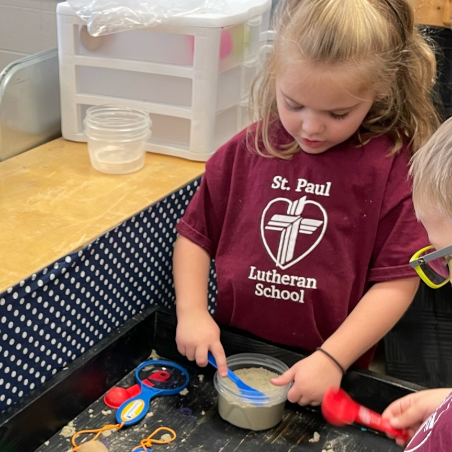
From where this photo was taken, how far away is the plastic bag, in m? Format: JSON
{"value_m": 1.80}

